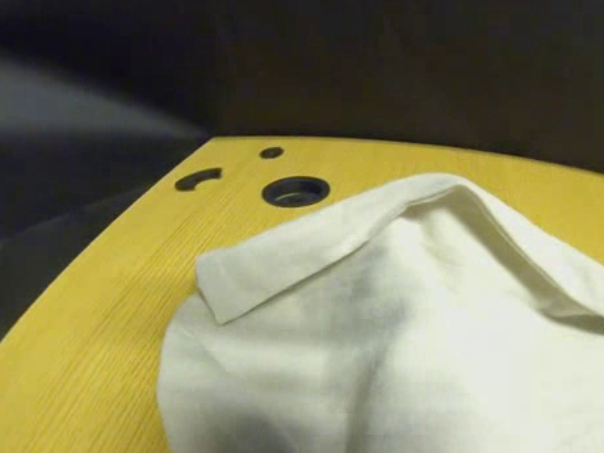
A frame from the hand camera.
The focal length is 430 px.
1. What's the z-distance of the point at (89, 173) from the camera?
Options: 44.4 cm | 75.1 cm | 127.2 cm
44.4 cm
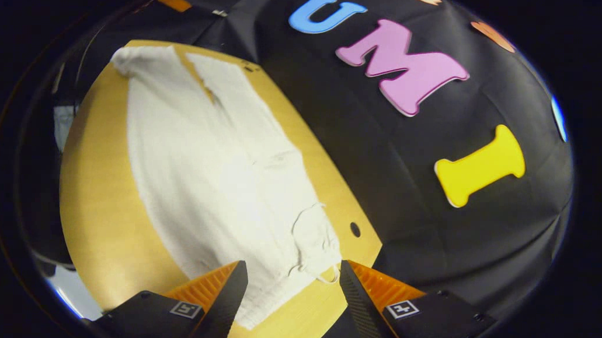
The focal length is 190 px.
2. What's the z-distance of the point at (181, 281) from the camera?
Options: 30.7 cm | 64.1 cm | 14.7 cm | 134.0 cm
14.7 cm
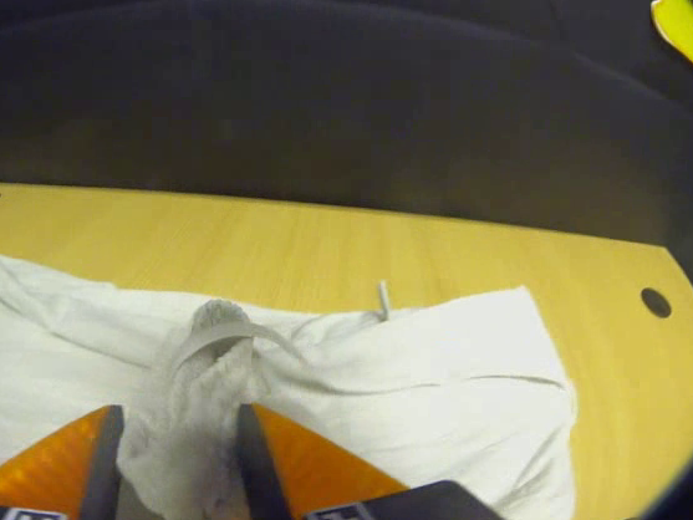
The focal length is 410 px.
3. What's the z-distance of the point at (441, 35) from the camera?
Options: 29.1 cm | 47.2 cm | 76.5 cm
29.1 cm
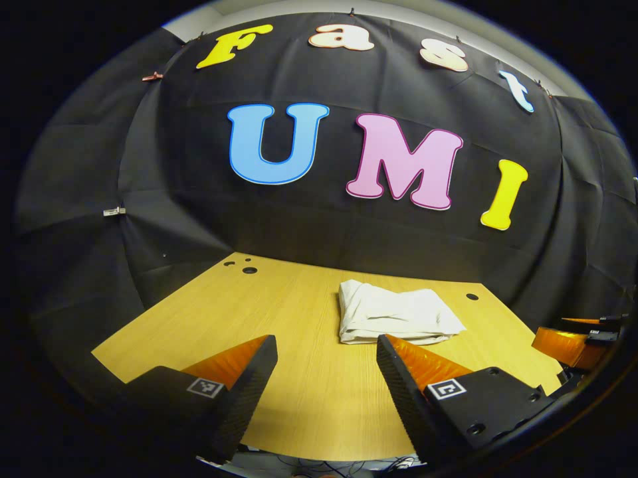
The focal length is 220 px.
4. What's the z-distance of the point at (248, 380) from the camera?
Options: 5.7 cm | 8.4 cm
8.4 cm
